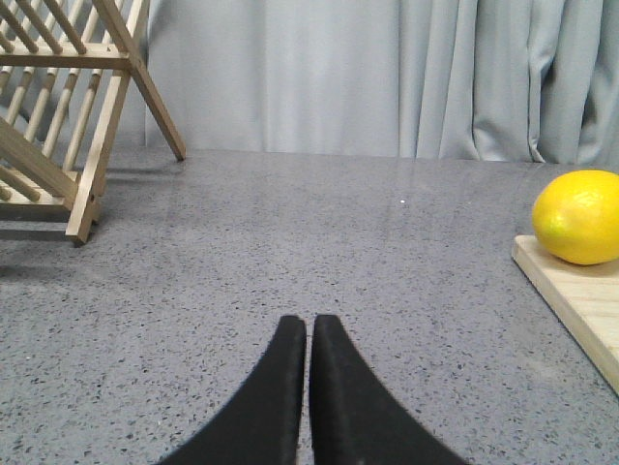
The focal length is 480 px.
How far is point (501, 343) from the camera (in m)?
0.282
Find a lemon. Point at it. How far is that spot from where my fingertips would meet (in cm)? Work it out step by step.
Where the fingertips would meet: pixel (308, 348), depth: about 11.6 cm
Lemon: pixel (576, 207), depth: about 31.2 cm
Forward = object depth - fingertip depth = 31.2 - 11.6 = 19.6 cm
Right of the fingertips: about 17.4 cm
Down from the fingertips: about -3.6 cm
Distance = sqrt(forward^2 + right^2 + down^2) = sqrt(19.6^2 + 17.4^2 + (-3.6)^2) = 26.5 cm
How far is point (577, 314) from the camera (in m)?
0.282
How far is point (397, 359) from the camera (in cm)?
26.5
